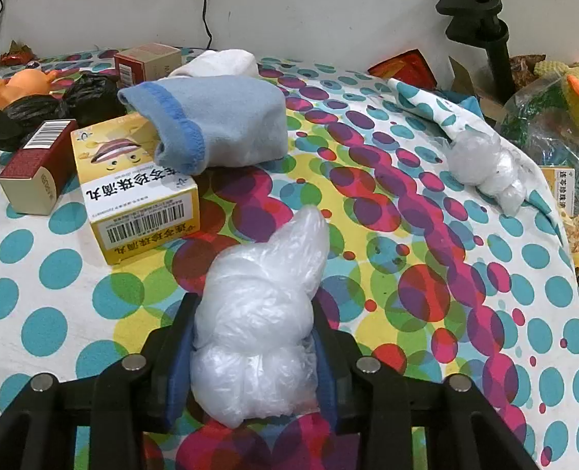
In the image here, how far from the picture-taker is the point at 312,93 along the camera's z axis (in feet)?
0.933

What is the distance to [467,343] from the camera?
13.5cm

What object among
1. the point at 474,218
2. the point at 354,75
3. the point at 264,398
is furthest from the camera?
the point at 354,75

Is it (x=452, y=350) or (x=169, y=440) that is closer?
(x=169, y=440)

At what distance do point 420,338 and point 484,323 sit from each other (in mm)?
47

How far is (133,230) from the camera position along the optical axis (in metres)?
0.124

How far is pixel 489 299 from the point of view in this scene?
0.511 feet

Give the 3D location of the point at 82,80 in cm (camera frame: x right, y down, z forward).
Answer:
(-15.8, -12.1, 18.4)

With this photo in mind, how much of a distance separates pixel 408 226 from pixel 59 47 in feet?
1.625

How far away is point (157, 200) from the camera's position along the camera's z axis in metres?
0.123

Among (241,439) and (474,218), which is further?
(474,218)

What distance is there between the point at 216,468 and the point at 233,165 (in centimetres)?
14.2

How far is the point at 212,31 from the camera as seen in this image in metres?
0.319

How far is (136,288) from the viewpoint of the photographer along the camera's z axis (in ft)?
0.415

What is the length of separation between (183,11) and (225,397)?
1.304 ft

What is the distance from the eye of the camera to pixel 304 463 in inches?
3.66

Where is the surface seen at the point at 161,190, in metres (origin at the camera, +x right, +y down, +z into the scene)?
(-0.055, -0.019, 0.127)

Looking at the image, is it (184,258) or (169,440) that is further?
(184,258)

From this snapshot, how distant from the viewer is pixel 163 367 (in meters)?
0.070

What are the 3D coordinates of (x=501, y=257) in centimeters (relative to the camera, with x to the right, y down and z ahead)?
(14.7, 1.7, 18.1)

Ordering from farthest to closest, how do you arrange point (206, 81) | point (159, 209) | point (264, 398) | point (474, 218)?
point (474, 218), point (206, 81), point (159, 209), point (264, 398)

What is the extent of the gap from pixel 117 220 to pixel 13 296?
72 mm

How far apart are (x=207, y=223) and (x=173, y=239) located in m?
0.020
